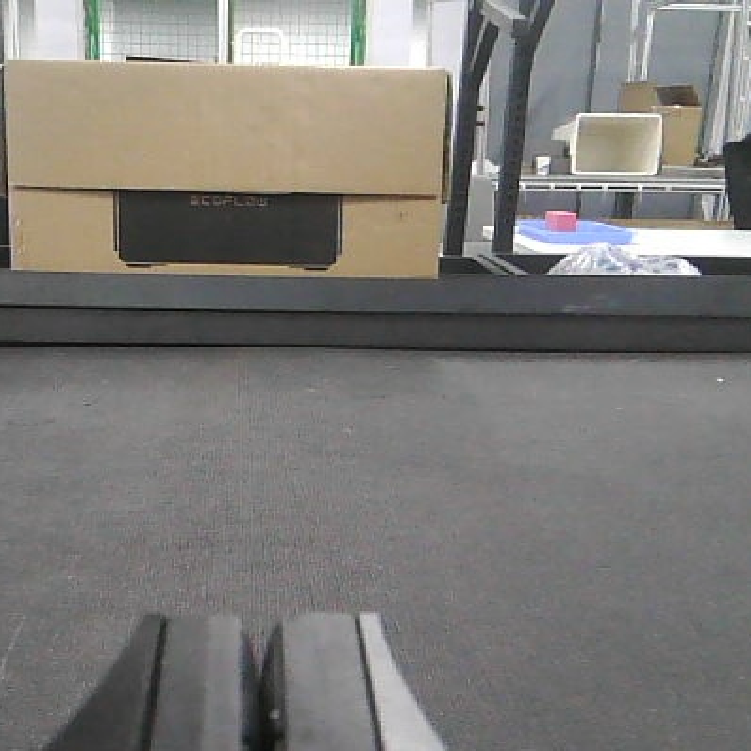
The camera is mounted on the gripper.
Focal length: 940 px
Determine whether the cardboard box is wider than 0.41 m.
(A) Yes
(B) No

B

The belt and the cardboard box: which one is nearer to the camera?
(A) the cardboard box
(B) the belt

B

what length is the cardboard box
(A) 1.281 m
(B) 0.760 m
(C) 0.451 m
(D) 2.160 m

C

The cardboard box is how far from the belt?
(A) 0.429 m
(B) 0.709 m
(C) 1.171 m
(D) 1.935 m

A

